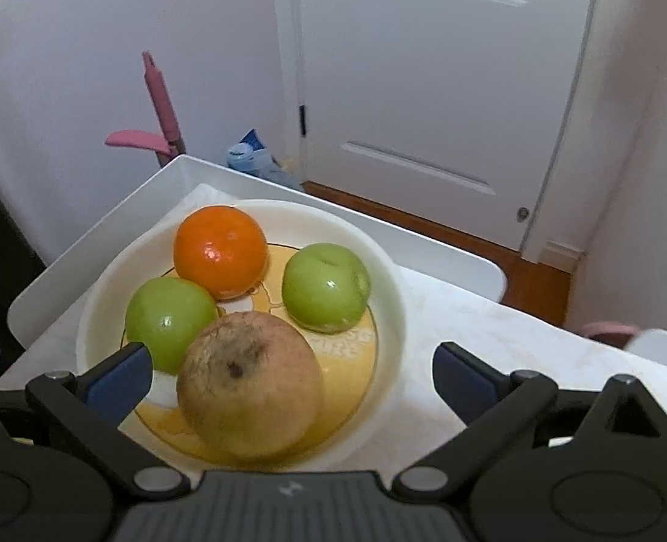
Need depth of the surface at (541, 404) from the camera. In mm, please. around 81 millimeters
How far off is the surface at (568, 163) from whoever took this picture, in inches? around 41.8 inches
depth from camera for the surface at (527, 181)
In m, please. around 1.173 meters
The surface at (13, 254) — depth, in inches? around 22.2 inches
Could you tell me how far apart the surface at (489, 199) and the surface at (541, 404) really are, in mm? around 1288 millimeters
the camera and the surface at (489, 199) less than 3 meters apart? yes
